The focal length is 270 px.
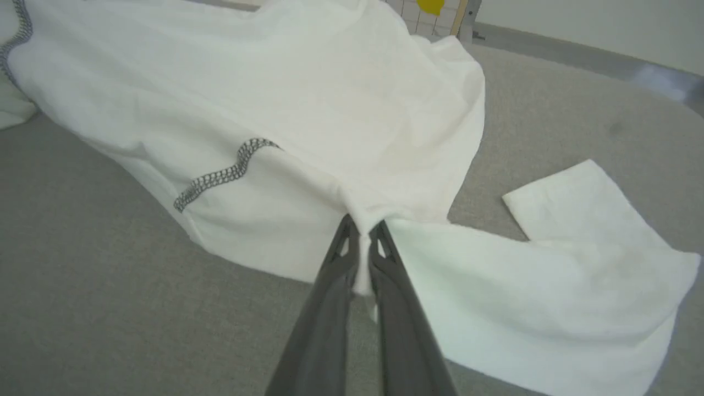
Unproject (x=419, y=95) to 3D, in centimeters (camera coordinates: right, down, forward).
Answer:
(6.5, -9.8, 26.2)

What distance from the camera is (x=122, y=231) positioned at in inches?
8.08

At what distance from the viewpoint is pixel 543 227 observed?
208 millimetres

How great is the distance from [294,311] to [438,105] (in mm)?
216

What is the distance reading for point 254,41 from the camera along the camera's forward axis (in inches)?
11.22

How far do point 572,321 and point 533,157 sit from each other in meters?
0.14

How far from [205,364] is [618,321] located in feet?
0.87

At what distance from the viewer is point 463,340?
167 millimetres

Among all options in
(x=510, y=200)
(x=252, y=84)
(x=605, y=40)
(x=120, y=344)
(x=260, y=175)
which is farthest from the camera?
(x=605, y=40)

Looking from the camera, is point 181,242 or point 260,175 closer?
point 260,175

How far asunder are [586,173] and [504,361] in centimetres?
17.9

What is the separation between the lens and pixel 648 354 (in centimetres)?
16.2

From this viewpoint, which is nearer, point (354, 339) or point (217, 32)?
point (354, 339)

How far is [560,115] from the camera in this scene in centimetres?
27.4

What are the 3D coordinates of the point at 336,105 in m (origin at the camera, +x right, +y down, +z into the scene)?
(-0.014, -0.086, 0.258)

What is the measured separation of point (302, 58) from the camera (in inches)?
11.18

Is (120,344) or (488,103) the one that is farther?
(488,103)

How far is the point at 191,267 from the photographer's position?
0.631 ft

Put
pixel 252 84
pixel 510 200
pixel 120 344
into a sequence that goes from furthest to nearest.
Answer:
pixel 252 84 → pixel 510 200 → pixel 120 344

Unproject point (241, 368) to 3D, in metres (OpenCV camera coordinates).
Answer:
(-0.069, 0.107, 0.165)

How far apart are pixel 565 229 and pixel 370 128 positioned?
0.579 ft

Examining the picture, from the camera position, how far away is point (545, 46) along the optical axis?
90.4cm

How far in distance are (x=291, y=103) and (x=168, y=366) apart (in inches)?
8.75
